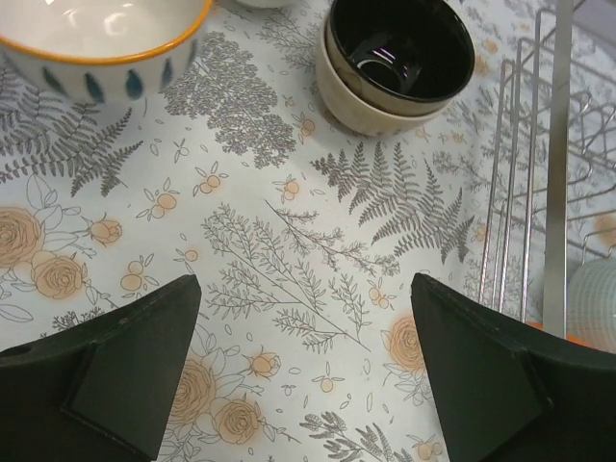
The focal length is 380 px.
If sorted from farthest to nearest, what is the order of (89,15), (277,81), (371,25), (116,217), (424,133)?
1. (424,133)
2. (277,81)
3. (371,25)
4. (116,217)
5. (89,15)

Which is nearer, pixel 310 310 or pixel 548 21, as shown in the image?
pixel 310 310

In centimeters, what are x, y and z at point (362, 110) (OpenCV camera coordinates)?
(3.8, -8.9, 26.8)

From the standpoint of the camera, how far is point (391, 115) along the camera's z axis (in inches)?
10.41

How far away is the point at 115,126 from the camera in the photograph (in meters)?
0.27

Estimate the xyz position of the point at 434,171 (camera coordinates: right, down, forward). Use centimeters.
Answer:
(11.5, -5.8, 34.4)

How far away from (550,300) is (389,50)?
22.5 centimetres

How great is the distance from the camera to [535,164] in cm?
38.4

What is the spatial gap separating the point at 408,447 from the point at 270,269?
0.16 meters

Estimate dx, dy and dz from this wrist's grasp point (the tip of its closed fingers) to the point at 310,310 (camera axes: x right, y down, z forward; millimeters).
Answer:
(3, 36, 128)

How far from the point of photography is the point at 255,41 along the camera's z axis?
32.6 centimetres

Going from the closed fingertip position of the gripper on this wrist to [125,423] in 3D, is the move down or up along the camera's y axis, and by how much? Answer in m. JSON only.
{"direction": "down", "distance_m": 0.026}

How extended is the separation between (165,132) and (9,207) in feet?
0.36

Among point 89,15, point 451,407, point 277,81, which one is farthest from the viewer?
point 277,81

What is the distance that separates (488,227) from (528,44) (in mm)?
250

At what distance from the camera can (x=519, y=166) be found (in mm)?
376

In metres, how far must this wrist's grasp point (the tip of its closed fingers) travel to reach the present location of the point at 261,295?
0.13

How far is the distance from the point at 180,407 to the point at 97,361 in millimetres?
183

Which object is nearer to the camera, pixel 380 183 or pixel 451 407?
pixel 451 407

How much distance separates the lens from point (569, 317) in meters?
0.30

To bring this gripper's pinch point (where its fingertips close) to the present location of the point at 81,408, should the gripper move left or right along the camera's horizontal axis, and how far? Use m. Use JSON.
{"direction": "left", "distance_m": 0.043}

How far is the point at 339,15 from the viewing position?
272 millimetres

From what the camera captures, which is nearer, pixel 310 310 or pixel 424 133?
pixel 310 310

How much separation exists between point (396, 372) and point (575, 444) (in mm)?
234

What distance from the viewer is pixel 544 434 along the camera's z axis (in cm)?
6.6

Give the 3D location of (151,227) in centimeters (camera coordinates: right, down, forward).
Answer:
(-10.8, -0.5, 26.1)

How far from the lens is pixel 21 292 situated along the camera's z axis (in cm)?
22.9
